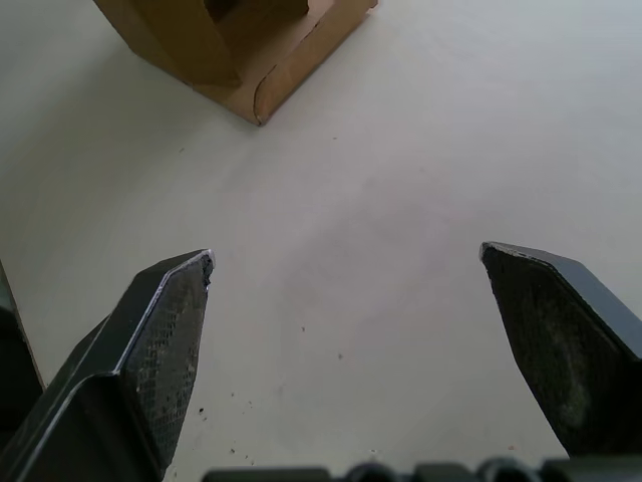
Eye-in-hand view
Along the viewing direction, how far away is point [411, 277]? Somewhere near 0.13 m.
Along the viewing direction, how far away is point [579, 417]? Somewhere near 0.07 m.
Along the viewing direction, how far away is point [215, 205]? Somewhere near 0.17 m.
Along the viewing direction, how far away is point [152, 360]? Somewhere near 0.06 m.
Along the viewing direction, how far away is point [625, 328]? Somewhere near 0.06 m.
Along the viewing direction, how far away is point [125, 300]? Somewhere near 0.07 m.
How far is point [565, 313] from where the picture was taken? Around 0.07 m.
